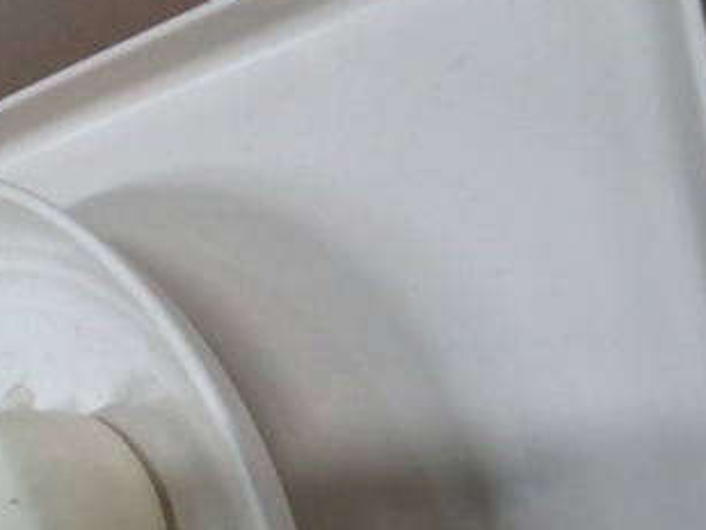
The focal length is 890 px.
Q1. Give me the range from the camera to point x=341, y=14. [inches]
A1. 7.4 in

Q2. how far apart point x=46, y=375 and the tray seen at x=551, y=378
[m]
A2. 0.117 m

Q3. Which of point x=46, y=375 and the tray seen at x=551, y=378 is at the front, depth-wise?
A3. the tray seen at x=551, y=378

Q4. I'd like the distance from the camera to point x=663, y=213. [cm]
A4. 15.0 cm

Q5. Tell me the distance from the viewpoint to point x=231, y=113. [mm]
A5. 200 mm

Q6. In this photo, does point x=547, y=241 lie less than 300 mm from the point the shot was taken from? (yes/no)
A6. yes

